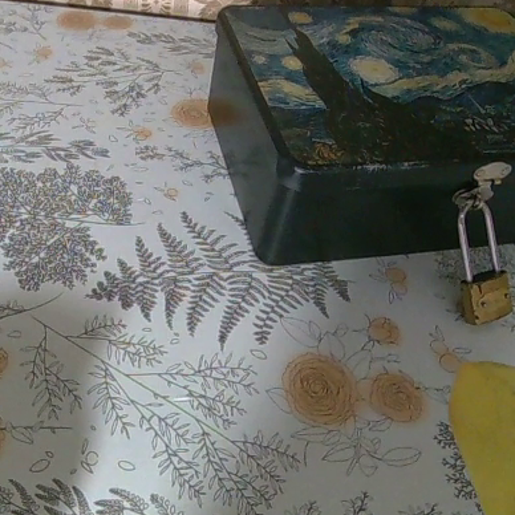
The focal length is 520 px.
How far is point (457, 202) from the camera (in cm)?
30.2
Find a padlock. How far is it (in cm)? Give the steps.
Pixel: (486, 292)
Edges: (481, 199), (487, 321)
Apparent size = sqrt((487 - 481)**2 + (321 - 199)**2) = 122 px
Actual size ~ 7.2 cm
Distance from the camera = focal length * actual size / apparent size = 520 * 7.2 / 122 = 30.7 cm
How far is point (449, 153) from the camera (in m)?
0.283
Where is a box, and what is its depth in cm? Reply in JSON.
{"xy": [356, 116], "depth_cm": 29.9}
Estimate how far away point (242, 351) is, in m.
0.285
